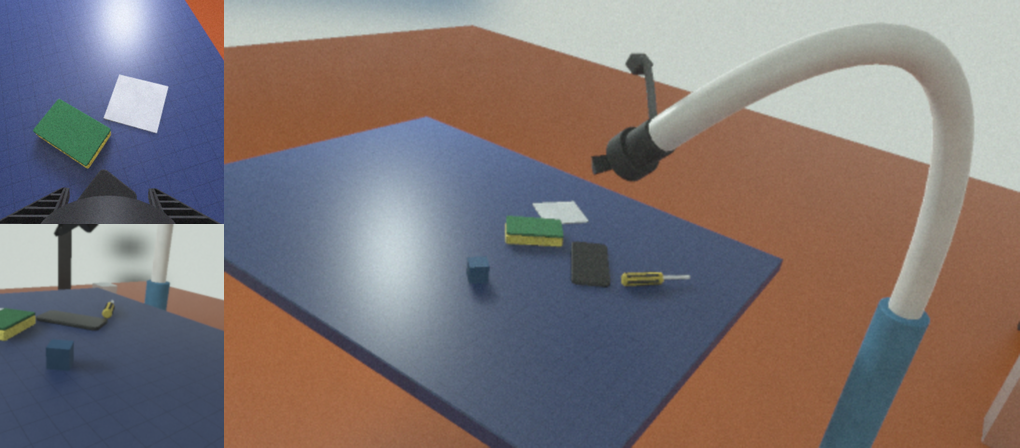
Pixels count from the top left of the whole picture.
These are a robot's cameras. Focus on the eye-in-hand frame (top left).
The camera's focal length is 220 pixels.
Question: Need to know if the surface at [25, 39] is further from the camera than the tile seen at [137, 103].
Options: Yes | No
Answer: Yes

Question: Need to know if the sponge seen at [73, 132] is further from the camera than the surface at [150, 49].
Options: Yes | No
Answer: No

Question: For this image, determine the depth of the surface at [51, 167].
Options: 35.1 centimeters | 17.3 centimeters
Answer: 35.1 centimeters

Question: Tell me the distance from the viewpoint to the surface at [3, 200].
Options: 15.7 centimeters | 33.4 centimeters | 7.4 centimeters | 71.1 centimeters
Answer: 33.4 centimeters

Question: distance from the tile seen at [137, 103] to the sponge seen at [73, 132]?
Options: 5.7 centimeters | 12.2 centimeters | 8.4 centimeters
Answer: 12.2 centimeters

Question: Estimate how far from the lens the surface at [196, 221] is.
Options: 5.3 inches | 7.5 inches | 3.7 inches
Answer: 5.3 inches

